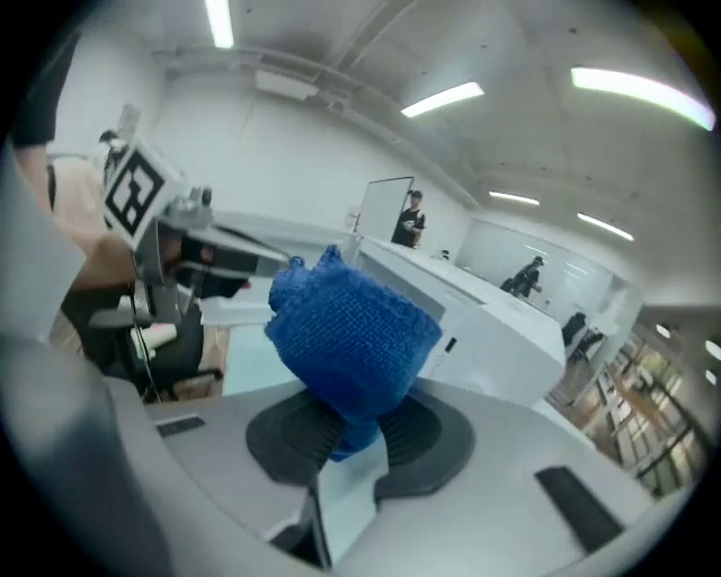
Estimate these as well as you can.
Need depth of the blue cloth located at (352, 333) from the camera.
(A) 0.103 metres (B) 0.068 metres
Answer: B
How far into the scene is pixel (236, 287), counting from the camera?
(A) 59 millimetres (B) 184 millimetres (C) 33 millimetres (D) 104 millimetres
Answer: B
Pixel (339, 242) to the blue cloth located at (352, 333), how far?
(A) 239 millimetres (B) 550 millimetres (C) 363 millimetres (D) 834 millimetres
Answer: C
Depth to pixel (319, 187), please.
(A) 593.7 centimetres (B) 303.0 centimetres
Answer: B
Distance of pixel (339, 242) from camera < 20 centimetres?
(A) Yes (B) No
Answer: B
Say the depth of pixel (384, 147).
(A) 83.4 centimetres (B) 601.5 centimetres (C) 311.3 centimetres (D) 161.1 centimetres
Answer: C
